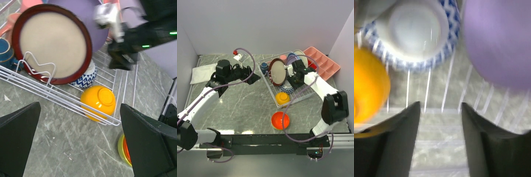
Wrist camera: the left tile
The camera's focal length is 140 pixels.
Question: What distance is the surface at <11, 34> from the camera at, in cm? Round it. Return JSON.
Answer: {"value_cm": 34}

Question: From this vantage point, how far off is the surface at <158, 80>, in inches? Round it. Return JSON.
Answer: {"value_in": 26}

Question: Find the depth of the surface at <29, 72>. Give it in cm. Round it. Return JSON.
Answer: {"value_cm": 38}

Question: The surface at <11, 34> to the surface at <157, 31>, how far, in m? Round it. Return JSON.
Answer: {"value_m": 0.32}

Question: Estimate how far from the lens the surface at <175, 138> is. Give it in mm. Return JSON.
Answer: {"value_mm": 64}

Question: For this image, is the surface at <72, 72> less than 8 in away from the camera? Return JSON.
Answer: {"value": false}

